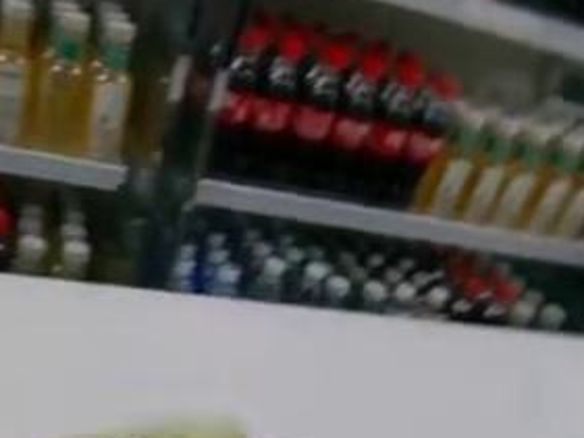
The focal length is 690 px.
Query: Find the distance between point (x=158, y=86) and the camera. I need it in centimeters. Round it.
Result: I'd say 94 cm.
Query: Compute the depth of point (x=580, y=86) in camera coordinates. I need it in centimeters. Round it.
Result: Looks like 162 cm.
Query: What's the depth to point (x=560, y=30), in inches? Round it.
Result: Approximately 48 in.
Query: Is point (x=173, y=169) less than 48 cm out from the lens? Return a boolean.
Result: False
